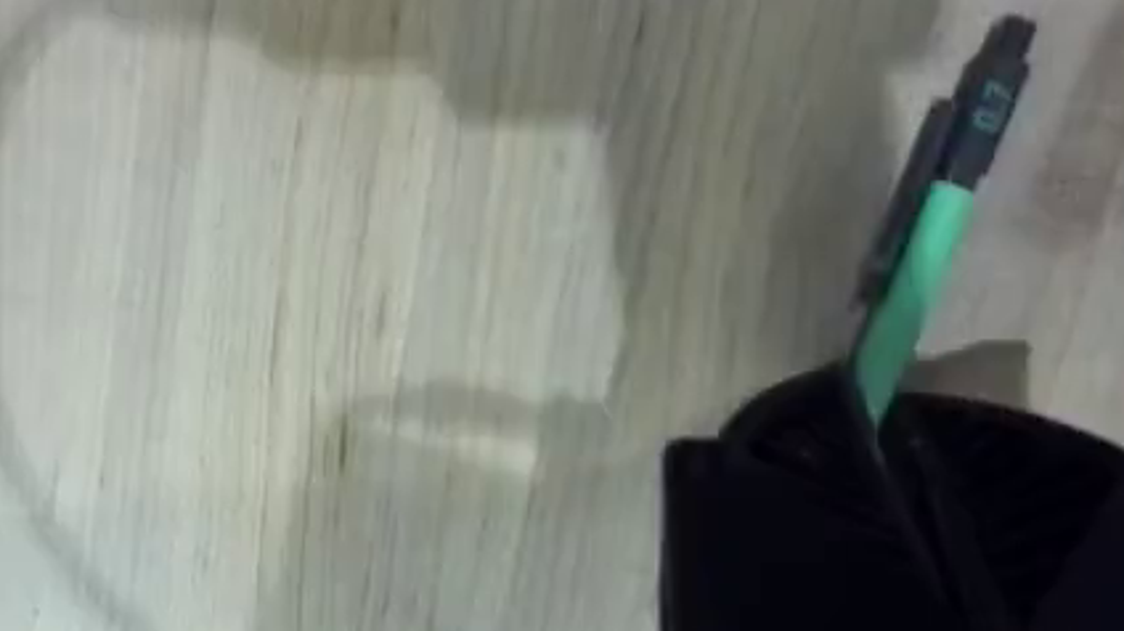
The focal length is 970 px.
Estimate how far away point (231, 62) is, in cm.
18.6
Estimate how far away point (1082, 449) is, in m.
0.158
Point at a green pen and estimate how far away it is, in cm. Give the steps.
Pixel: (963, 125)
Endpoints: (894, 199), (963, 227)
Apparent span = sqrt((963 - 894)^2 + (227 - 199)^2) = 74 px
Real span: about 1.5 cm
Distance from the camera = focal length * real span / apparent span = 970 * 1.5 / 74 = 19.7 cm
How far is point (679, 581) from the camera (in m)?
0.139
